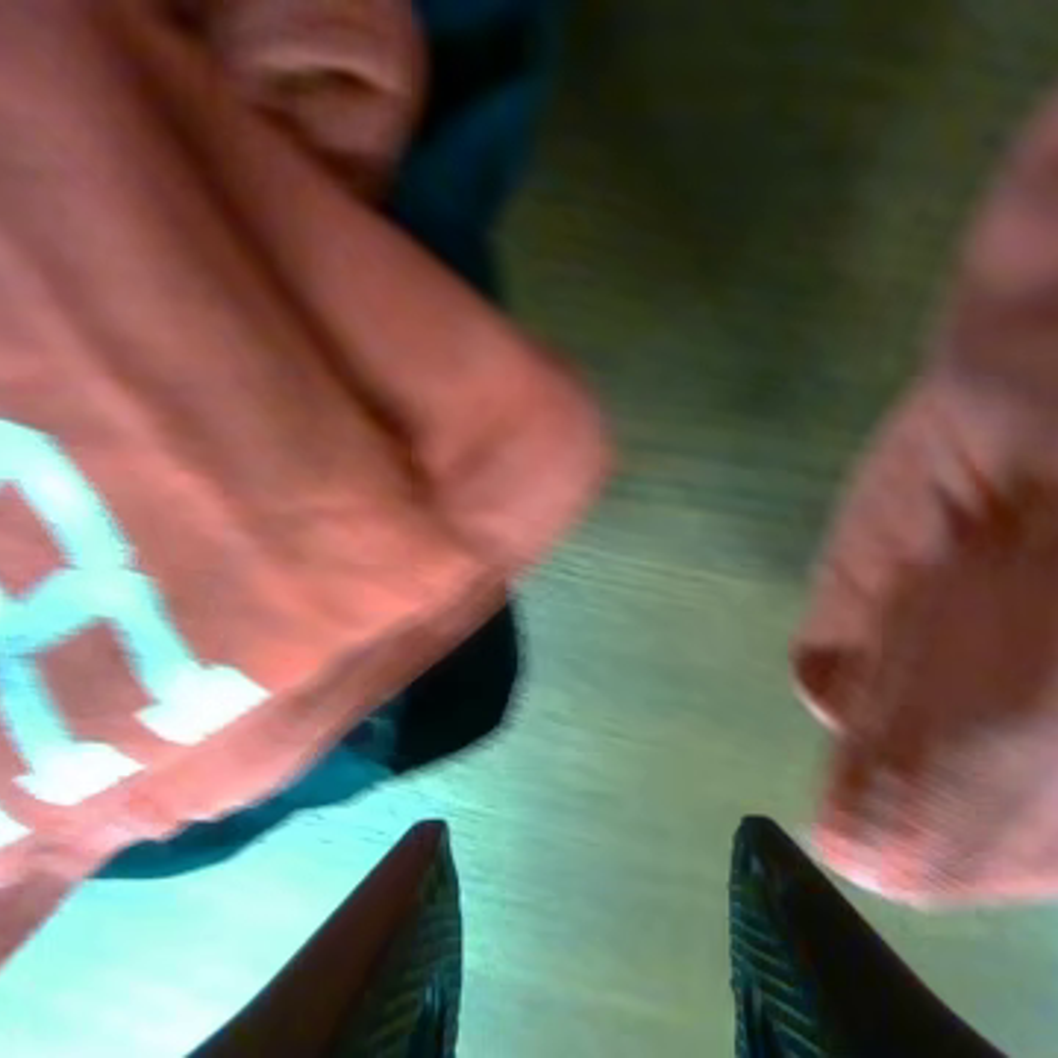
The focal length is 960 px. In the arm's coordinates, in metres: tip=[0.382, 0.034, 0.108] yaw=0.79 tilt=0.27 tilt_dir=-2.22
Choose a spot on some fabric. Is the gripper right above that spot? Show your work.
Fabric: pixel (124, 459)
Where the gripper would land: (753, 441)
Offset right in the image ~ -0.068 m
Offset up in the image ~ 0.026 m
Image right, in the arm's axes = (cos(yaw), sin(yaw)) = (cos(0.79), sin(0.79)) = (0.704, 0.710)
Image up, in the arm's axes = (-sin(yaw), cos(yaw)) = (-0.710, 0.704)
Move = offset right * image right + offset up * image up = -0.068 * (0.704, 0.710) + 0.026 * (-0.710, 0.704) = (-0.066, -0.030) m
Target = tip + move = (0.382, 0.034) + (-0.066, -0.030) = (0.316, 0.004) m
Distance to move = sqrt((-0.066)**2 + (-0.030)**2) = 0.072 m
Lined up (within 0.02 m)? 0.072 >= 0.02, so no
